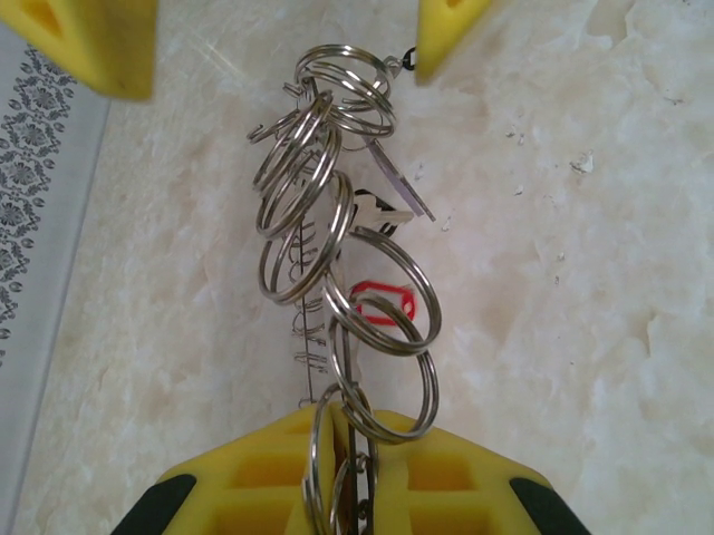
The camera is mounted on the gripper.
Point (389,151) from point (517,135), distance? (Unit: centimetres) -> 10.1
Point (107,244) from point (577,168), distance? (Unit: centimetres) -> 52.6
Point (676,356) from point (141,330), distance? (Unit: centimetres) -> 46.2
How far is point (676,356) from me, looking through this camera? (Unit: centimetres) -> 23.1
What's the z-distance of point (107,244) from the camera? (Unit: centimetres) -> 54.9
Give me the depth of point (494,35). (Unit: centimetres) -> 34.4
